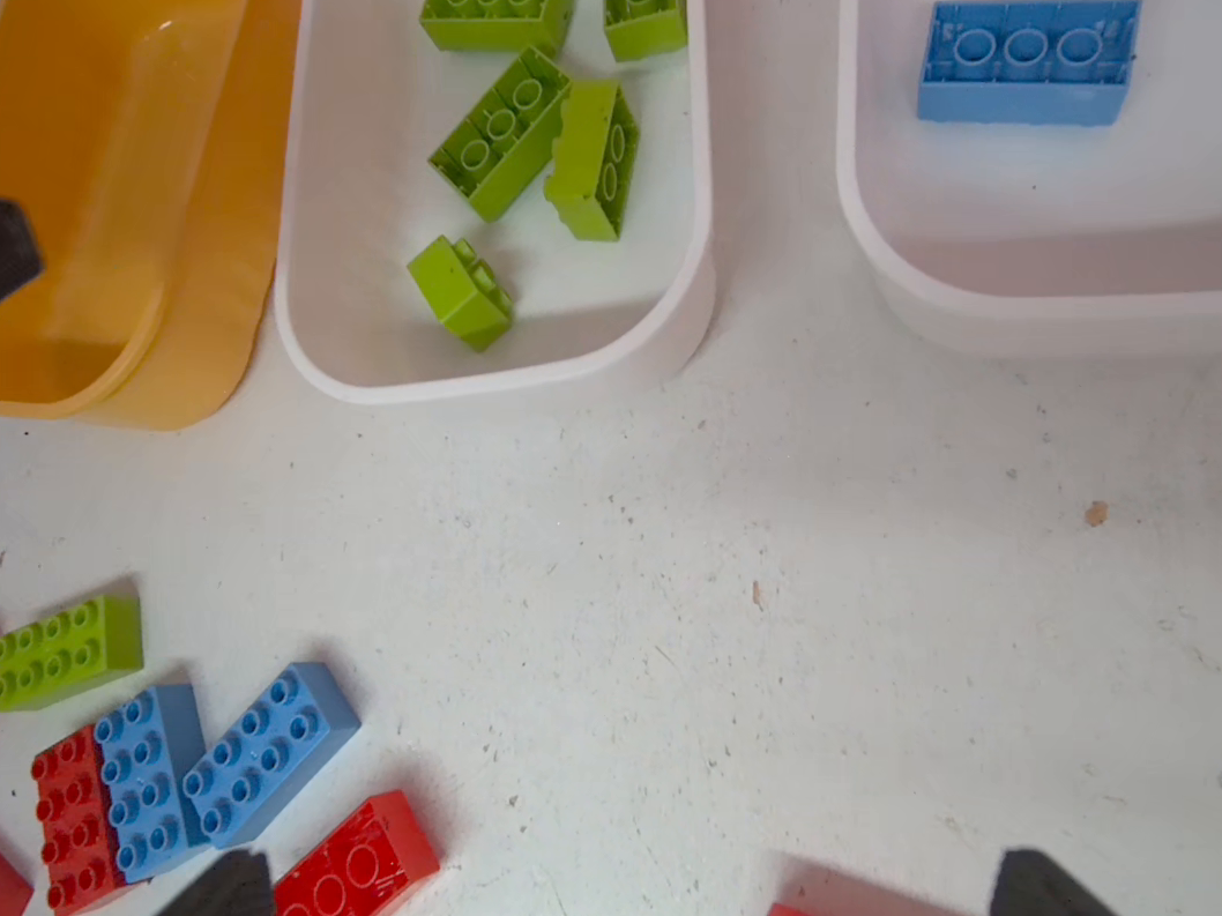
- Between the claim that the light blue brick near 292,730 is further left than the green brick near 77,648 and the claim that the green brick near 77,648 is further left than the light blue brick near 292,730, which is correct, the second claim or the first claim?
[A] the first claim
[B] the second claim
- [B]
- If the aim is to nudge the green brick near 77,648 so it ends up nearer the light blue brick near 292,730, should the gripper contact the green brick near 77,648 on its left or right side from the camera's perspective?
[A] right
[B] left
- [B]
